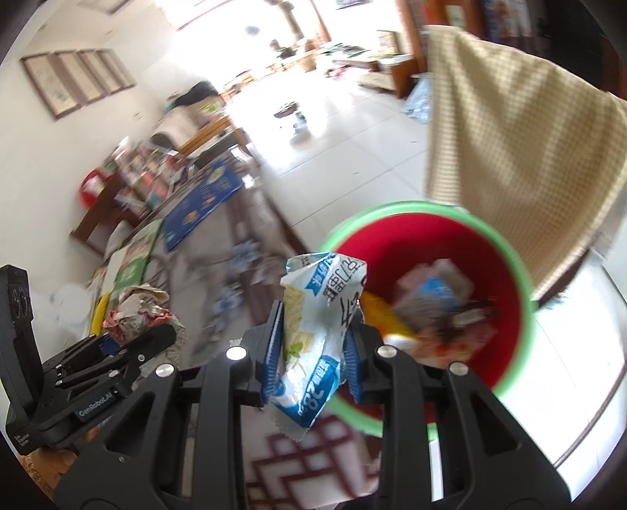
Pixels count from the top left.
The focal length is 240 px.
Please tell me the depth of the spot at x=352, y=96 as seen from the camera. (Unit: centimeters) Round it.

Approximately 234 centimeters.

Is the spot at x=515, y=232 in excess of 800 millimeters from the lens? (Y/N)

N

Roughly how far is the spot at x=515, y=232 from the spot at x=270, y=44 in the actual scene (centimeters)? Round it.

roughly 524 centimeters

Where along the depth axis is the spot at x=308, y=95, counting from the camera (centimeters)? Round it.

Somewhere near 282 centimeters.

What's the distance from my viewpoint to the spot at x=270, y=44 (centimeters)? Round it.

Depth: 352 centimeters.

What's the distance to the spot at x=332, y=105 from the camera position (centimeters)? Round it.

236 centimeters or so.

